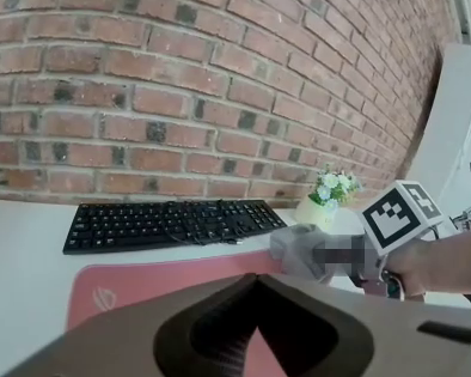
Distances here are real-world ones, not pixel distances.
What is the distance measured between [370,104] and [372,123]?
3.45 inches

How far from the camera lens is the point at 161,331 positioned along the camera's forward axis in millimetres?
53

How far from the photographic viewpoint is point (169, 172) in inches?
15.38

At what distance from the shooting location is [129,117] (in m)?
0.31

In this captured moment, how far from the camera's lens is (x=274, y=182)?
52.2 cm

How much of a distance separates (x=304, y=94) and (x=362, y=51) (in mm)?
300

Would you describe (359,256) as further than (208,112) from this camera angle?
No

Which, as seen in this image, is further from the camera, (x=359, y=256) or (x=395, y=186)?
(x=359, y=256)

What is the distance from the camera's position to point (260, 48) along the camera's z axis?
0.33 m

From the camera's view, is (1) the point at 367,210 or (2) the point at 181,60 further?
(2) the point at 181,60

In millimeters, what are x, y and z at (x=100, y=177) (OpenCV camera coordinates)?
(-281, -22, 336)

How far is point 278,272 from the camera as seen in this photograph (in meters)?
0.30

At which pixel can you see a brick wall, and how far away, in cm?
(152, 65), 28.2 cm

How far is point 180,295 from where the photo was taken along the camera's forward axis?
0.268ft

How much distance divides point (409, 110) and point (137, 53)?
1207mm

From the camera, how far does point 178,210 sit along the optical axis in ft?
1.22

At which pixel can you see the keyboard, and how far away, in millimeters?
(170,223), 331 millimeters

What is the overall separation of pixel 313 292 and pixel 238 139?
38.2 cm

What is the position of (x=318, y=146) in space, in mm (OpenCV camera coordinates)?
(263, -135, 528)
